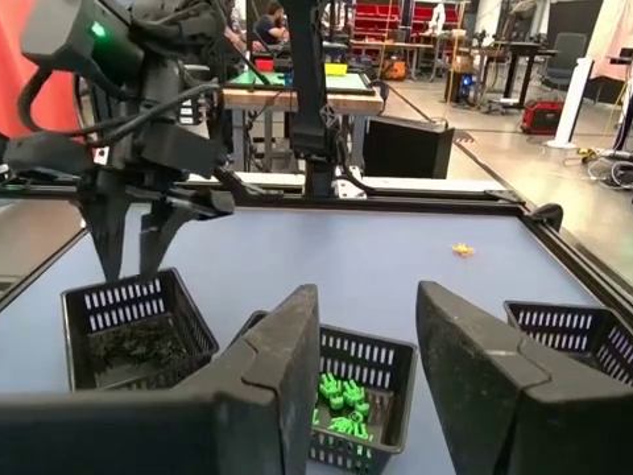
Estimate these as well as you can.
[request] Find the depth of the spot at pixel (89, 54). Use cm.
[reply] 31.5 cm
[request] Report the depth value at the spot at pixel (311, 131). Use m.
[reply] 0.707 m
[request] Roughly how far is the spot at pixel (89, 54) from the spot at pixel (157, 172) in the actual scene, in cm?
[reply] 9.9 cm
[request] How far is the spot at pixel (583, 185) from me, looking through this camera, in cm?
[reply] 354.8 cm
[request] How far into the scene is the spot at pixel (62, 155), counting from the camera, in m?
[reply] 0.311 m
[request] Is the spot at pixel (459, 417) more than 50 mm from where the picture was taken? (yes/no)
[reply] yes
